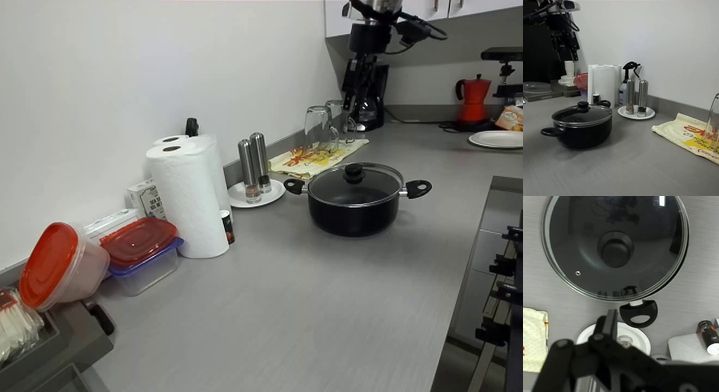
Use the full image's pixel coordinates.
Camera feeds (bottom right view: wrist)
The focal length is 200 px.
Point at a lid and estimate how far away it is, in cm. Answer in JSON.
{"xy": [581, 250], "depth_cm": 43.6}
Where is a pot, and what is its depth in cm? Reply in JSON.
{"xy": [652, 312], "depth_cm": 41.1}
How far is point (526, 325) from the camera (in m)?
0.579
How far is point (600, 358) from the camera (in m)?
0.107
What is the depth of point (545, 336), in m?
0.614
